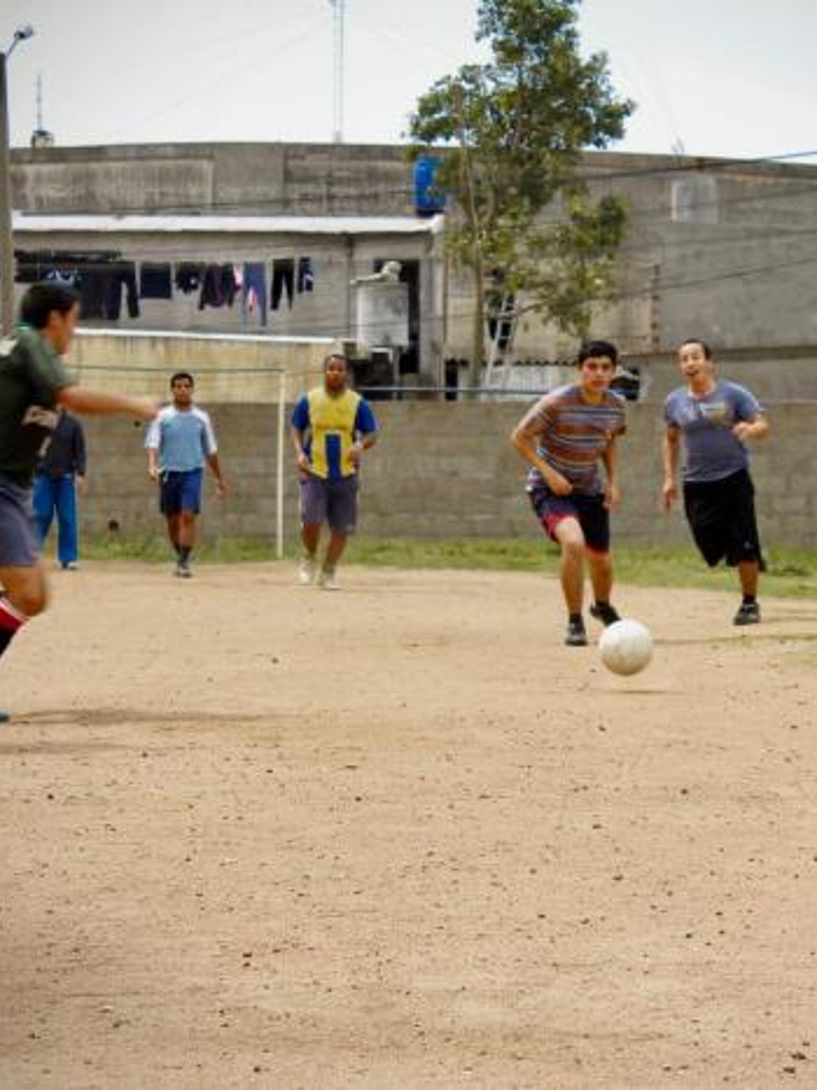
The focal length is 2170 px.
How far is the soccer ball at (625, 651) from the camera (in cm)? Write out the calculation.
Endpoints: (625, 618), (625, 677)
True size ≈ 30.9 cm
Size in pixels = 677 - 618 = 59 px
Distance = focal length · true size / size in pixels = 2170 · 30.9 / 59 = 1136.5 cm
